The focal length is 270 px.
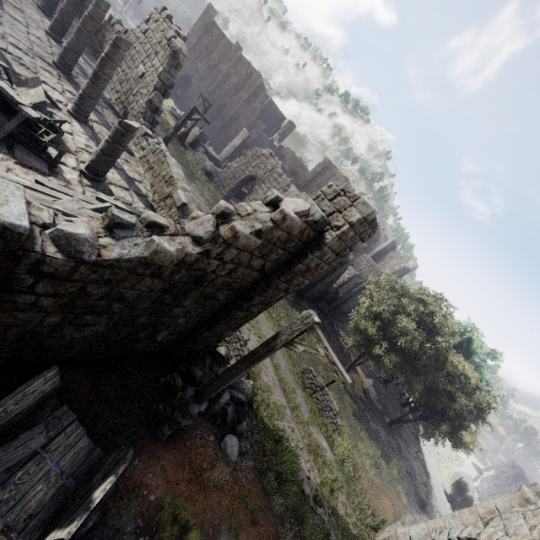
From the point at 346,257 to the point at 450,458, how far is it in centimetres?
5964

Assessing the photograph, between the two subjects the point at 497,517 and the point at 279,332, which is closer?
the point at 279,332

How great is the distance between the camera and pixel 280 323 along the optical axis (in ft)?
55.6

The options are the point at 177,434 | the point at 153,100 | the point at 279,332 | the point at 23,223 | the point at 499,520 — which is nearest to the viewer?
the point at 23,223

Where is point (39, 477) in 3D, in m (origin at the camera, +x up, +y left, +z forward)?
(-3.00, 3.34, 3.91)

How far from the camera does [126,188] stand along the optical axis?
32.0 ft

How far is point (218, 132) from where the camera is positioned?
4400cm

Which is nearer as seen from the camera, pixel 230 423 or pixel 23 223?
pixel 23 223

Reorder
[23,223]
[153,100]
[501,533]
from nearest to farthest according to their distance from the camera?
1. [23,223]
2. [501,533]
3. [153,100]

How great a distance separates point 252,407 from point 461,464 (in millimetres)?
82615

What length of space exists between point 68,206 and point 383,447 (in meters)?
21.6

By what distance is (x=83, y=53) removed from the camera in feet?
50.1

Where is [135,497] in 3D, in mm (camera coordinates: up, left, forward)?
(-4445, 2630, 5277)

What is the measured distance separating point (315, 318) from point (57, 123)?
10.6m

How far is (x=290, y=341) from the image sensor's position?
559 centimetres

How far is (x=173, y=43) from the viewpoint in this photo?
39.5 ft

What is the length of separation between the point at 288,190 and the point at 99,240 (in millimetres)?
19219

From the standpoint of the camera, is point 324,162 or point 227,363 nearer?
point 227,363

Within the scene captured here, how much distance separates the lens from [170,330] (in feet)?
22.6

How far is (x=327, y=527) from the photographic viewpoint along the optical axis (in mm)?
8805

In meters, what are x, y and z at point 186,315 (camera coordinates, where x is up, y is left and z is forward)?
(-1.11, 2.05, 6.65)

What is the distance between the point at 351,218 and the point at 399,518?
16514mm

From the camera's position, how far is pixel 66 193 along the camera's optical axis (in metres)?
6.92
